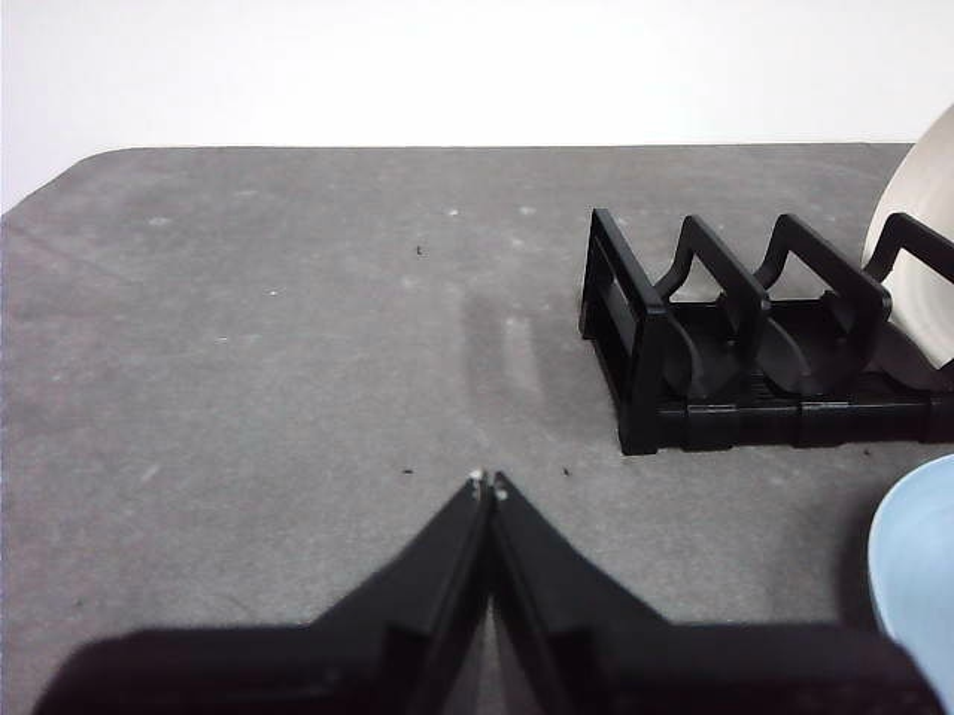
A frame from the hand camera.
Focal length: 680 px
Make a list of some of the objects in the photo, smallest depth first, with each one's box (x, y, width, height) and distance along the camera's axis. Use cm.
- light blue plate: [868, 454, 86, 261]; 25.9 cm
- black dish rack: [580, 209, 374, 245]; 30.8 cm

